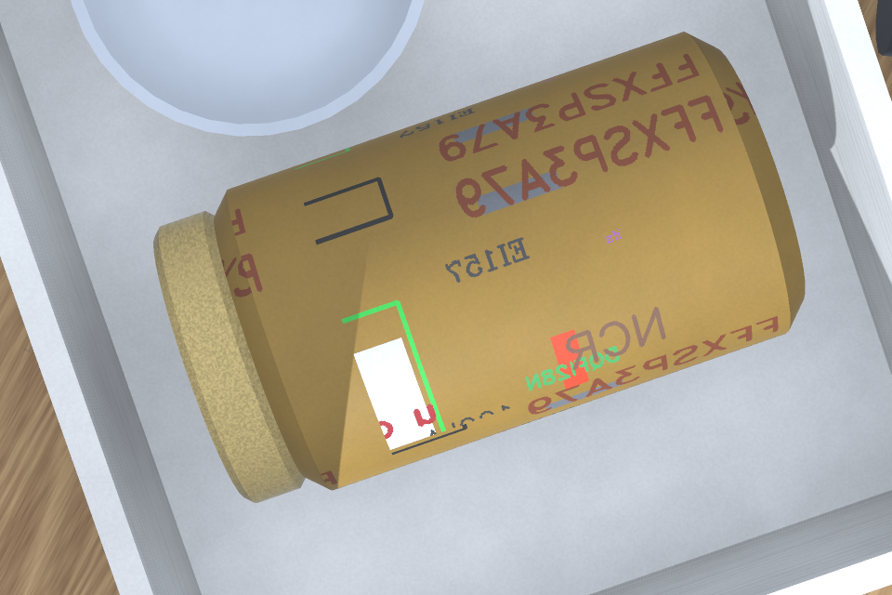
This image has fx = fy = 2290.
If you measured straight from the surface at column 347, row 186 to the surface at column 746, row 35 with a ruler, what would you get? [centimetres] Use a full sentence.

The segment joining the surface at column 347, row 186 and the surface at column 746, row 35 has a length of 12.4 cm.

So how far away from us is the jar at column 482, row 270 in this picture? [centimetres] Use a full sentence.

The z-distance from the camera to the jar at column 482, row 270 is 51.0 cm.

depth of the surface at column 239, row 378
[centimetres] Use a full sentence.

In this image, the depth of the surface at column 239, row 378 is roughly 51.3 cm.

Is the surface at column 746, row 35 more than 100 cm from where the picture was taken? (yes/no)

no

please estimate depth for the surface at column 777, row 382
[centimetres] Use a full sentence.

The surface at column 777, row 382 lies at roughly 58.8 cm from the camera.

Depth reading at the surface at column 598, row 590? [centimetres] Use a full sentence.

Measured from the camera, the surface at column 598, row 590 is 58.9 cm away.

